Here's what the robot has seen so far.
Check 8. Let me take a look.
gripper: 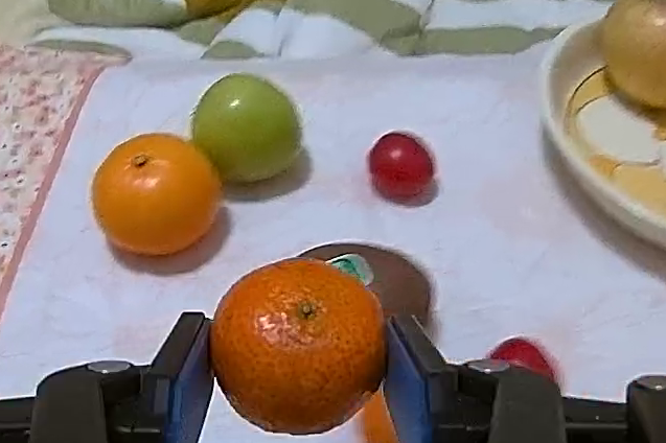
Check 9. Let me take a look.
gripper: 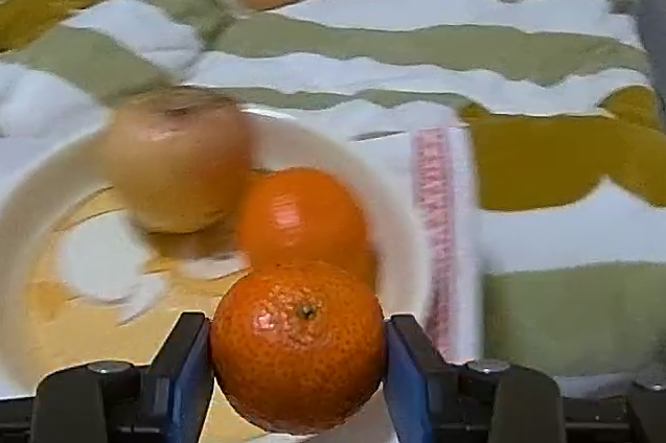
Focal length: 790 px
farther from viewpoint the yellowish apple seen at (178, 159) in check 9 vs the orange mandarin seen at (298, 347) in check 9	the yellowish apple
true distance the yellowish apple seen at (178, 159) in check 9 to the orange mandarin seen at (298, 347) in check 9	8.4 inches
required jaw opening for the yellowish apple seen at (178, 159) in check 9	2.7 inches
